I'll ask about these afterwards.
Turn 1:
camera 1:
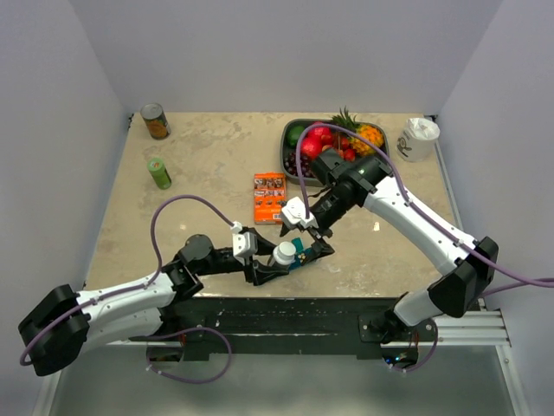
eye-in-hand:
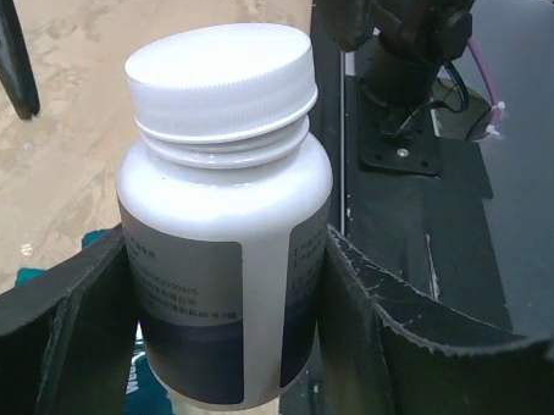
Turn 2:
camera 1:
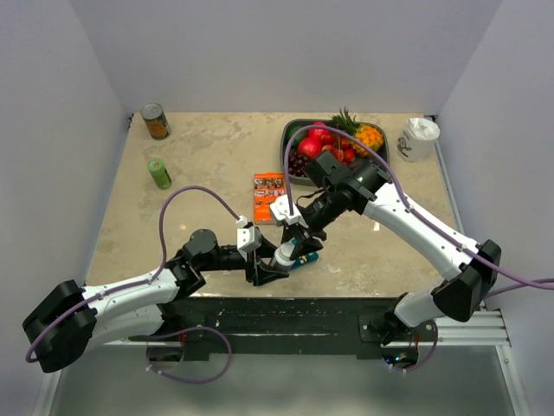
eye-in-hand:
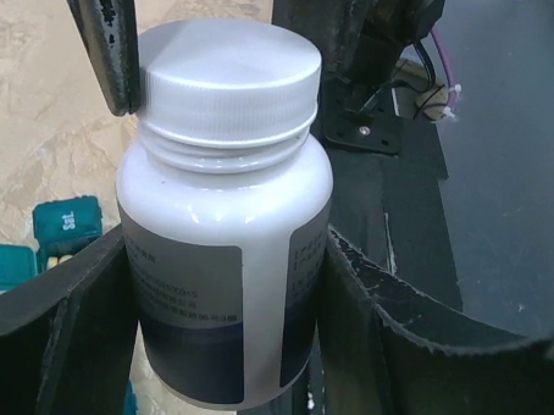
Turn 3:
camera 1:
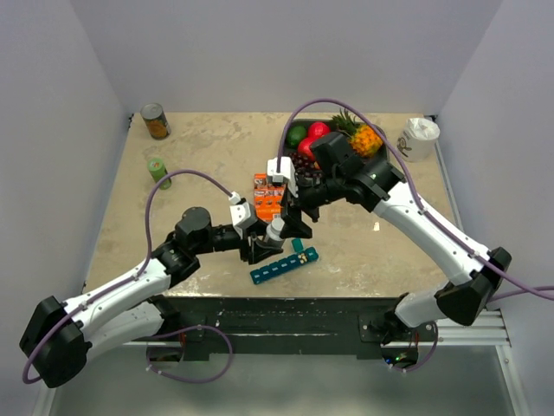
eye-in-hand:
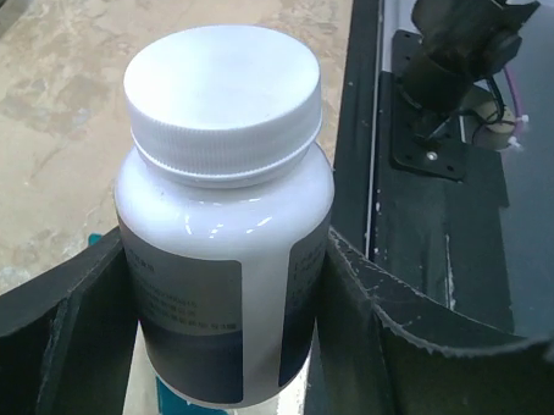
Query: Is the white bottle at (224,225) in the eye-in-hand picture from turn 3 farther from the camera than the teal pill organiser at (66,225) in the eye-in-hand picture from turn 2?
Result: nope
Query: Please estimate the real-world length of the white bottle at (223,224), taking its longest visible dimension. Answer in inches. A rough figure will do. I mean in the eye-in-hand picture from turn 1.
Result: 4
